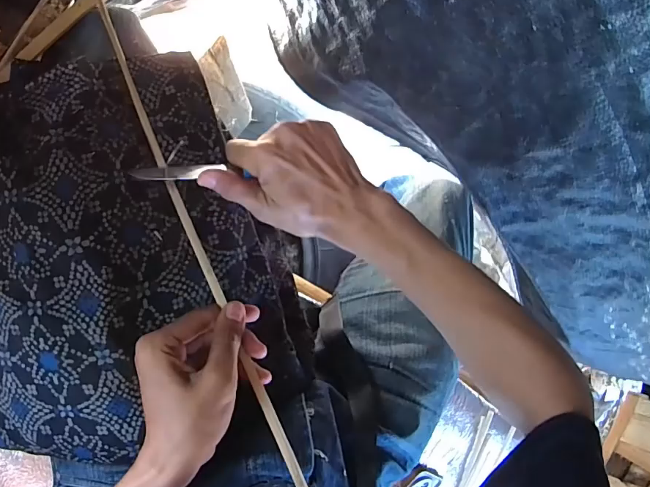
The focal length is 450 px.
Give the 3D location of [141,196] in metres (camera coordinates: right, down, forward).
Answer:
(-0.131, -0.034, 0.303)

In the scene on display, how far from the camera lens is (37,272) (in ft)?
0.865

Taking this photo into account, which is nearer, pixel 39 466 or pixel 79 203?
pixel 79 203

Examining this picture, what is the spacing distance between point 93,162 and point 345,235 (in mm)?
194

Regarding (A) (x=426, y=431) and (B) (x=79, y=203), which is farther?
(A) (x=426, y=431)

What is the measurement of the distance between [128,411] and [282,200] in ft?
0.634

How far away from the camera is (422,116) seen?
0.366m

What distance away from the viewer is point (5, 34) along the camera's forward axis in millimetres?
301

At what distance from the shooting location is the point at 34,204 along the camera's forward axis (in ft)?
0.842

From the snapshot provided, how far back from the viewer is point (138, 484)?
23.6 centimetres

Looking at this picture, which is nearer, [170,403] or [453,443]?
[170,403]

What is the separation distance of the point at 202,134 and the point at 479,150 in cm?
23.4

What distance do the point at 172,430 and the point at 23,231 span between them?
171 millimetres

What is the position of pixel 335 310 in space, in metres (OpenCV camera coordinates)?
(0.012, 0.069, 0.472)

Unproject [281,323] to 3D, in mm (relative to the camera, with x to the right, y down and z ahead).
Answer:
(-33, 62, 351)

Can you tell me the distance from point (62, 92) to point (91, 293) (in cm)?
15.3

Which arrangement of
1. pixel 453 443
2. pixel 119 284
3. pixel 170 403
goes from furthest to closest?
pixel 453 443, pixel 119 284, pixel 170 403

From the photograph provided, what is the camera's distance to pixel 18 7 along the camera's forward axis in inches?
11.65

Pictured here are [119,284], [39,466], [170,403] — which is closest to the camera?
[170,403]

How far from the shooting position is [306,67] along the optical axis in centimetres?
45.1

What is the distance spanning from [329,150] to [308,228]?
0.062 m

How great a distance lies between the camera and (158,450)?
24.6 centimetres

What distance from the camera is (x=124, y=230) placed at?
287mm
